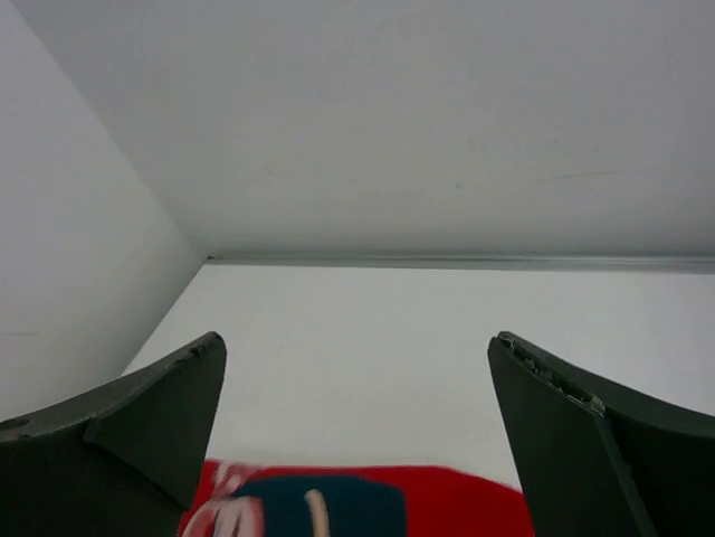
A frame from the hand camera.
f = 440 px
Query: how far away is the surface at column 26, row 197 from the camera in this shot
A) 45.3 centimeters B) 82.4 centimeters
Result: B)
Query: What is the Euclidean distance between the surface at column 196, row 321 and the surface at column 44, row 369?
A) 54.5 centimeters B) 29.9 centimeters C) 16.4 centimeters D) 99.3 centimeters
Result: B)
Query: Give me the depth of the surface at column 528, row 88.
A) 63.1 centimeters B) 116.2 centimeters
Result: A)
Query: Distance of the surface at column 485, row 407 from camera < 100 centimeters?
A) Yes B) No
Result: A)
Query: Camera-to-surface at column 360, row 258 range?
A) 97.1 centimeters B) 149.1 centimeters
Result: A)
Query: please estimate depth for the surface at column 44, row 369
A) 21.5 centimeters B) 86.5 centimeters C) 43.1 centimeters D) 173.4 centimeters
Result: B)
